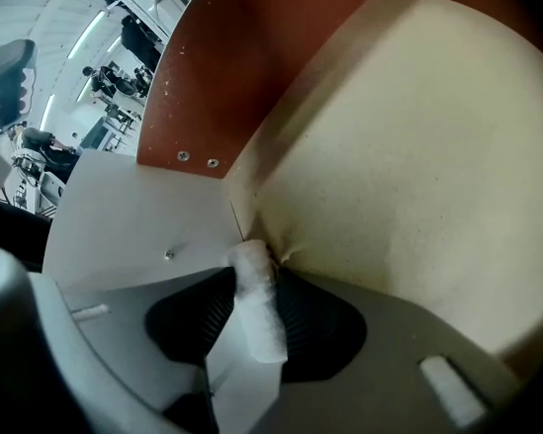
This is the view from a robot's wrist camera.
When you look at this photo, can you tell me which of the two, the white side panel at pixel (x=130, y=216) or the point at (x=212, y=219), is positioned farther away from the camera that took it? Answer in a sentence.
Checking the white side panel at pixel (x=130, y=216) against the point at (x=212, y=219), the farther from the camera turns out to be the point at (x=212, y=219).

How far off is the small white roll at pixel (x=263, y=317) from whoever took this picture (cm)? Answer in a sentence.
Seen from the camera, the small white roll at pixel (x=263, y=317) lies at a depth of 10.4 centimetres.

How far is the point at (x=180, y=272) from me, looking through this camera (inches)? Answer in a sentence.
From where the picture was taken, the point at (x=180, y=272) is about 4.0 inches away.

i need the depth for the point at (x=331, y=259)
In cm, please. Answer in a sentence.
The point at (x=331, y=259) is at a depth of 9.6 centimetres.

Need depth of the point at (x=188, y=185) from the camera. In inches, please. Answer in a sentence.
Looking through the camera, the point at (x=188, y=185) is about 5.5 inches away.

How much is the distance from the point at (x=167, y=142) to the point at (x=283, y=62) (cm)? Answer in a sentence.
Between the point at (x=167, y=142) and the point at (x=283, y=62), the distance is 11.9 centimetres.

